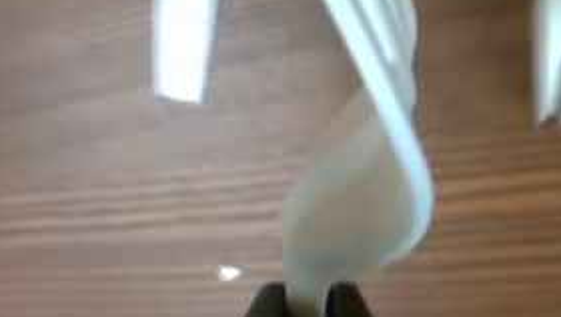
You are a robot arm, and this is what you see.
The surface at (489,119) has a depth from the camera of 0.167 metres.
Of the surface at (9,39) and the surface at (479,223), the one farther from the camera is the surface at (479,223).
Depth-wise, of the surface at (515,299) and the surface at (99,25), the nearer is the surface at (99,25).
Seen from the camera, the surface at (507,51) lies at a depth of 0.153 metres.
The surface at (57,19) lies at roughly 0.159 metres from the camera.
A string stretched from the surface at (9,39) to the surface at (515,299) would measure 0.171 metres.
